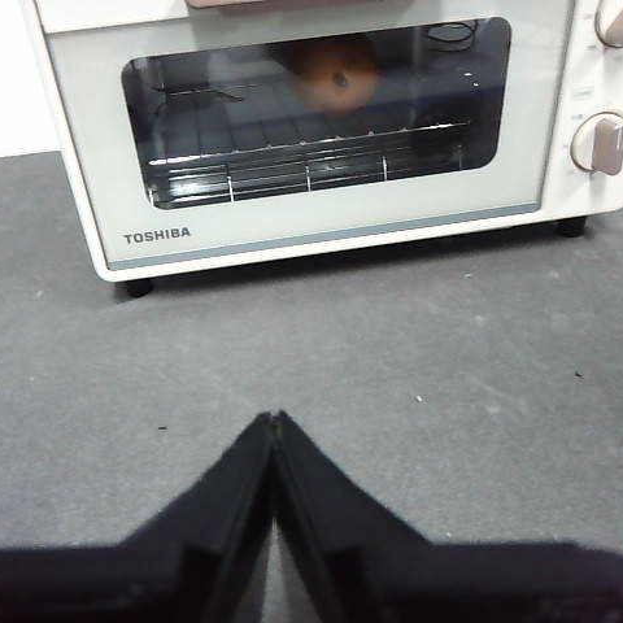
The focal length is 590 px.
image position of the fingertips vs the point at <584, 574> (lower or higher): Higher.
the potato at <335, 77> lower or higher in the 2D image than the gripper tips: Higher.
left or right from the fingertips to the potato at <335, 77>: Right.
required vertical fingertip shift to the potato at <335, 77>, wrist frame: Up 0.079 m.
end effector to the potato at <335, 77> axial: 0.260 m.
